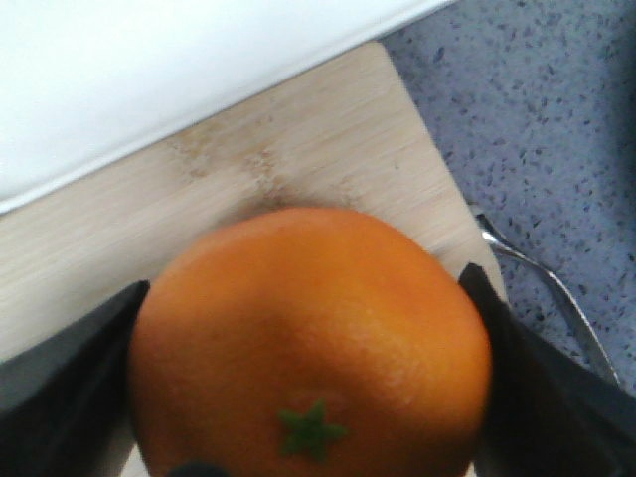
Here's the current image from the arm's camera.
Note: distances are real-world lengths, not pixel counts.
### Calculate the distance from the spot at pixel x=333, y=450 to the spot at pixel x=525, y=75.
roughly 146 millimetres

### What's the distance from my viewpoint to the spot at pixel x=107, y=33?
roughly 160 millimetres

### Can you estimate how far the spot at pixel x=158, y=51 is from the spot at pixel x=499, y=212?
roughly 125 millimetres

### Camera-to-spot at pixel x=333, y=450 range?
roughly 74 millimetres

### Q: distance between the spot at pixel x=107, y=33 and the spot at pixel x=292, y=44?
roughly 60 millimetres

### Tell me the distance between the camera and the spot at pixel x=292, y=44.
roughly 161 millimetres

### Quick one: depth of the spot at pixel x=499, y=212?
roughly 165 millimetres

